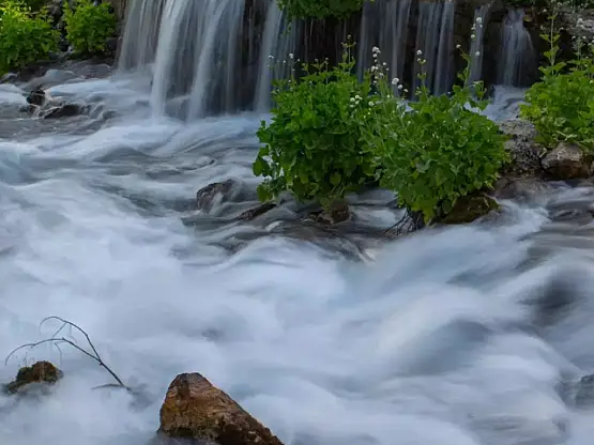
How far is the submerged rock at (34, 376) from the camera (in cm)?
531.2
